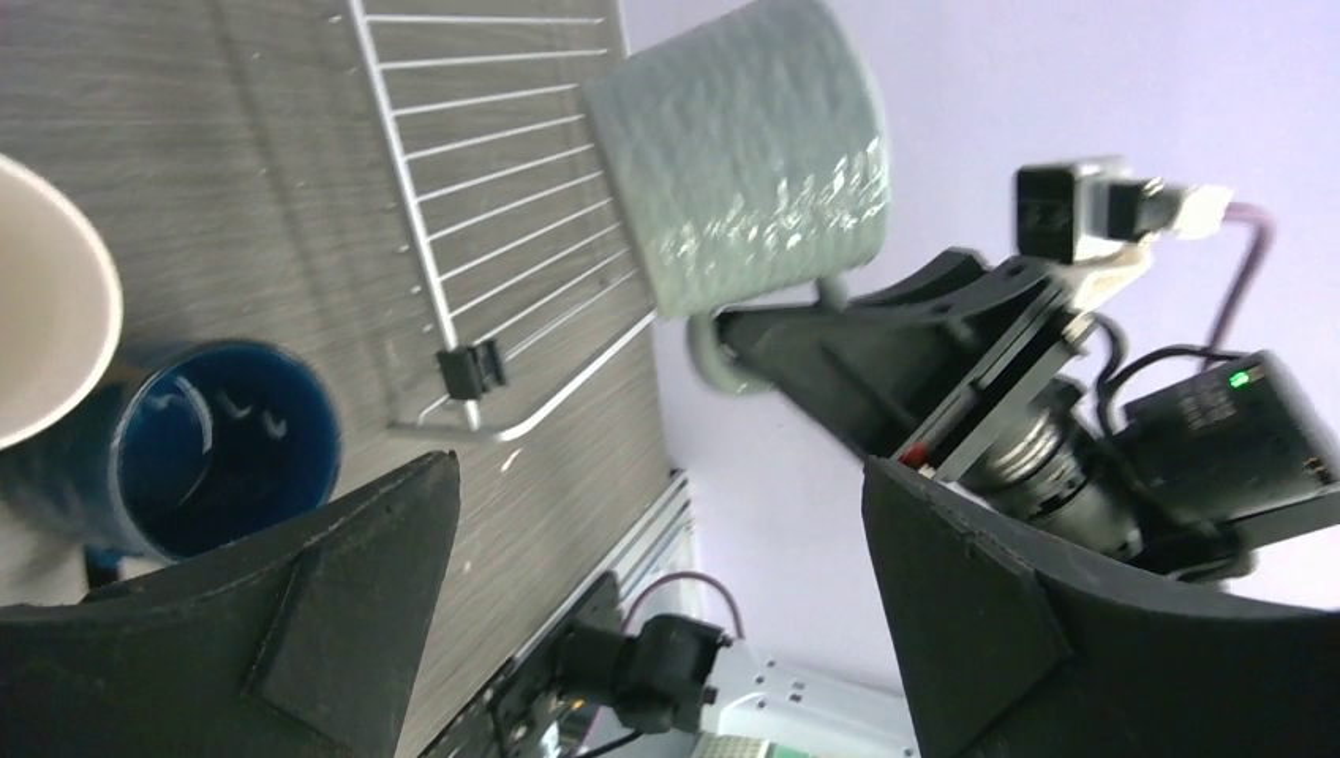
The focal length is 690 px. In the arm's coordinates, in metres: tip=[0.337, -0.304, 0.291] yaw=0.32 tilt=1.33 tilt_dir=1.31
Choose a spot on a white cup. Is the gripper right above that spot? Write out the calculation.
White cup: at (62, 307)
Spot straight below the gripper: (12, 452)
Offset right in the picture ≈ -0.027 m (measured in the arm's xy plane; from this camera angle, the point appears right of the landing spot)
Offset up in the picture ≈ 0.045 m
Picture right, in the arm's axes = (cos(yaw), sin(yaw)) = (cos(0.32), sin(0.32)) = (0.949, 0.315)
Picture up, in the arm's axes = (-sin(yaw), cos(yaw)) = (-0.315, 0.949)
Move = offset right × picture right + offset up × picture up = -0.027 × (0.949, 0.315) + 0.045 × (-0.315, 0.949) = (-0.040, 0.034) m
New position = tip + move = (0.337, -0.304) + (-0.040, 0.034) = (0.297, -0.270) m
Distance to move = √((-0.040)² + 0.034²) = 0.052 m
Lined up (within 0.02 m)? 0.052 ≥ 0.02, so no
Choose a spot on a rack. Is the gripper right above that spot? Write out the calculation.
Rack: at (514, 285)
Spot straight below the gripper: (12, 452)
Offset right in the picture ≈ 0.303 m
Offset up in the picture ≈ 0.126 m
Picture right, in the arm's axes = (cos(yaw), sin(yaw)) = (cos(0.32), sin(0.32)) = (0.949, 0.315)
Picture up, in the arm's axes = (-sin(yaw), cos(yaw)) = (-0.315, 0.949)
Move = offset right × picture right + offset up × picture up = 0.303 × (0.949, 0.315) + 0.126 × (-0.315, 0.949) = (0.248, 0.215) m
New position = tip + move = (0.337, -0.304) + (0.248, 0.215) = (0.585, -0.089) m
Distance to move = √(0.248² + 0.215²) = 0.328 m
Lined up (within 0.02 m)? 0.328 ≥ 0.02, so no
